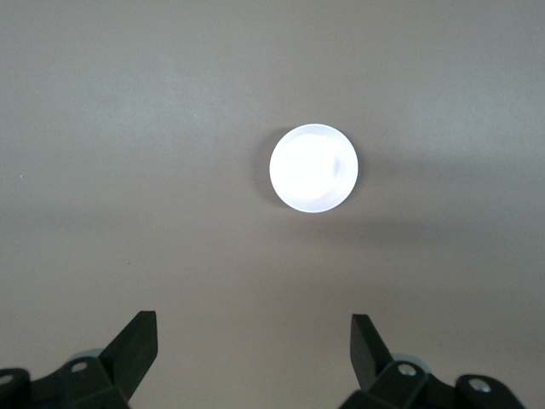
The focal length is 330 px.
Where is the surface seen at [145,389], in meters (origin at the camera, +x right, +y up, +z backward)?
(-0.226, -0.316, -0.569)

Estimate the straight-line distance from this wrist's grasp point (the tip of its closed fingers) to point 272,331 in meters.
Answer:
0.404

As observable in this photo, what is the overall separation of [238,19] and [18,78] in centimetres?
32.8

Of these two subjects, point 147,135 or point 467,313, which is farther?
point 467,313

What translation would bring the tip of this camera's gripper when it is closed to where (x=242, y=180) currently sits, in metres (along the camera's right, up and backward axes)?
(-0.039, 0.104, -0.332)

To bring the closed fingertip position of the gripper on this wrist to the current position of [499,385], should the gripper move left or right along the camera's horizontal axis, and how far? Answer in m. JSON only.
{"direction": "right", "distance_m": 0.076}

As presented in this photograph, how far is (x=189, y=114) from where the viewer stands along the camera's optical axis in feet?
1.569

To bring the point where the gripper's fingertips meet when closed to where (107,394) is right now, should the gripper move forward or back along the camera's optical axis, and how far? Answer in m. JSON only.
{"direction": "back", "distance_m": 0.079}

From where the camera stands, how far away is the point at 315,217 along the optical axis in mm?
507

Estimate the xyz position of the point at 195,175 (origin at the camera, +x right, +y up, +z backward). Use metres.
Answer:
(-0.120, 0.048, -0.495)

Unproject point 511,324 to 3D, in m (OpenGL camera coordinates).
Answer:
(0.384, -0.189, -0.532)

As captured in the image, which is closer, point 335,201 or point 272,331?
point 335,201

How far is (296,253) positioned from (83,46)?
43.0 centimetres

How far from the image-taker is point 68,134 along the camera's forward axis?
48.6cm

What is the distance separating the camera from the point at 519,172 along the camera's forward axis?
1.594 feet

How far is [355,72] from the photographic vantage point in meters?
0.464

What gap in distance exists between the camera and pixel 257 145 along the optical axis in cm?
48.7

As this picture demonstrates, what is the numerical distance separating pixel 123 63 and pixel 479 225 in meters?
0.580

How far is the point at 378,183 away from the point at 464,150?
13.3 cm

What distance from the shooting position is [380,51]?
45.7 cm

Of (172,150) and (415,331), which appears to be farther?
(415,331)

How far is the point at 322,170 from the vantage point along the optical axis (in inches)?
18.75

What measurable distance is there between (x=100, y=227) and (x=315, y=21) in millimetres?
441

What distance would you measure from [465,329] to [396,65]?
43.0cm

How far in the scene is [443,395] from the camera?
99 mm
